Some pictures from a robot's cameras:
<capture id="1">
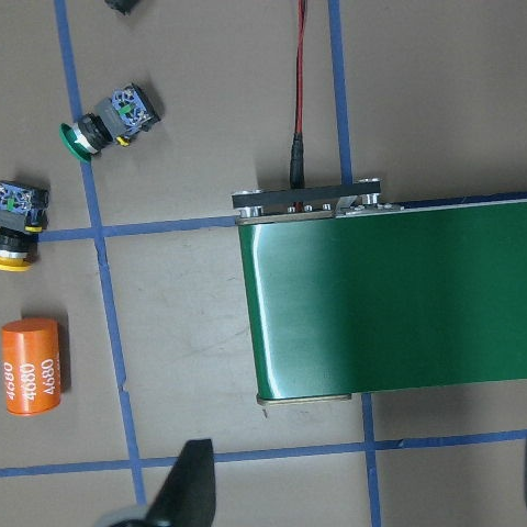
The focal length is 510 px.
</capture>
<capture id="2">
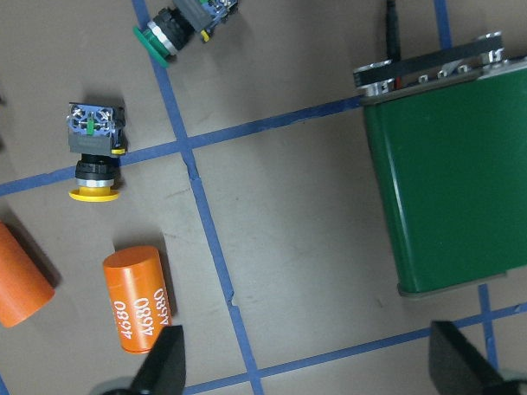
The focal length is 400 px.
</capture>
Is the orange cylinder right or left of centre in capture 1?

left

